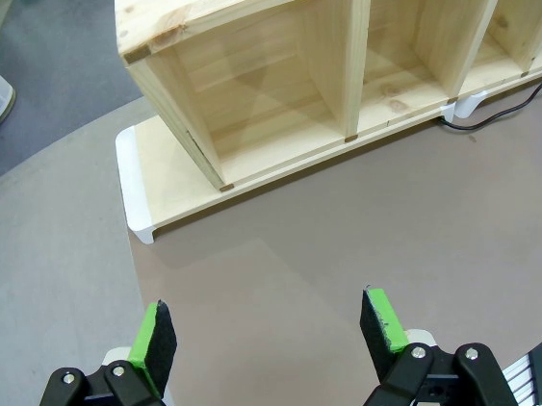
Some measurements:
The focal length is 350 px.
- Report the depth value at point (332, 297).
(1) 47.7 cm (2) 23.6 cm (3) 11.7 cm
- 1
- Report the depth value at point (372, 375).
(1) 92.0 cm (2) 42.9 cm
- 2
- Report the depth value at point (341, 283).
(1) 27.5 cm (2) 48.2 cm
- 2
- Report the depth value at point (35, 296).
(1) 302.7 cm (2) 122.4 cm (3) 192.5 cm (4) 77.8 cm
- 2
